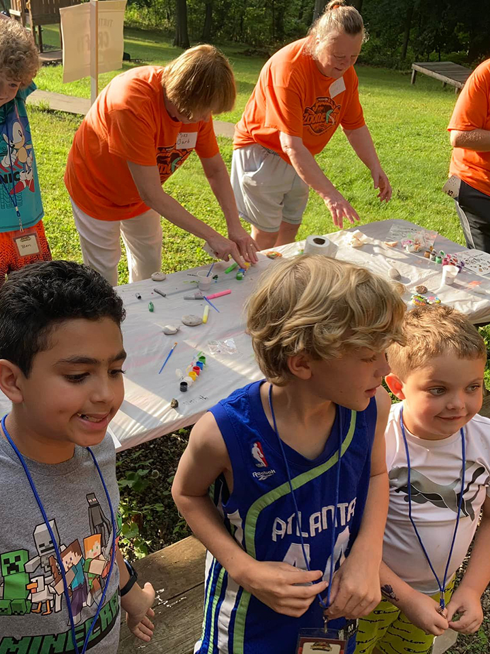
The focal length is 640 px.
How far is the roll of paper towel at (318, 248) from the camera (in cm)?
314.5
